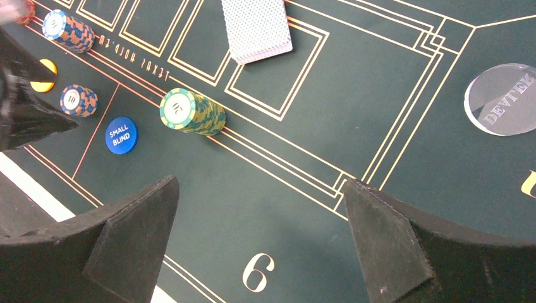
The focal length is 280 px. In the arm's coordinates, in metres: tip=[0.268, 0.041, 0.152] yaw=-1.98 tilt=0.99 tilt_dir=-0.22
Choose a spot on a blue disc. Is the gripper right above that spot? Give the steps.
Blue disc: at (121, 130)
Spot straight below the gripper: (301, 181)
Error right in the picture ≈ -0.231 m
Error up in the picture ≈ 0.063 m
Picture right, in the arm's axes = (cos(yaw), sin(yaw)) = (cos(-1.98), sin(-1.98)) = (-0.398, -0.917)
Picture up, in the arm's axes = (-sin(yaw), cos(yaw)) = (0.917, -0.398)
Move = error right × picture right + error up × picture up = -0.231 × (-0.398, -0.917) + 0.063 × (0.917, -0.398) = (0.150, 0.187) m
New position = tip + move = (0.268, 0.041) + (0.150, 0.187) = (0.418, 0.228) m
Distance to move = √(0.150² + 0.187²) = 0.240 m
Lined up (within 0.02 m)? 0.240 ≥ 0.02, so no
